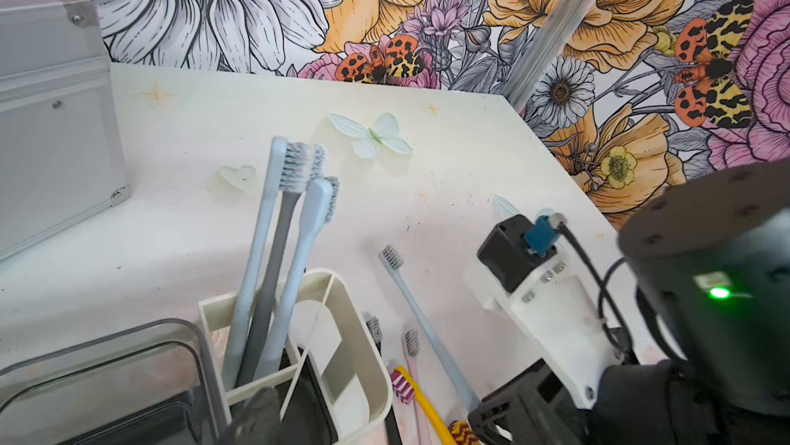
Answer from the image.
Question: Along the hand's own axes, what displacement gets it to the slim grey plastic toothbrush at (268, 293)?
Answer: left by 63 millimeters, down by 32 millimeters, forward by 79 millimeters

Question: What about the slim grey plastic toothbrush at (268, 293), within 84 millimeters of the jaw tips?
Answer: nope

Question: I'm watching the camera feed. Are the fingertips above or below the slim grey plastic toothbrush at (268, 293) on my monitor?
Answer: below

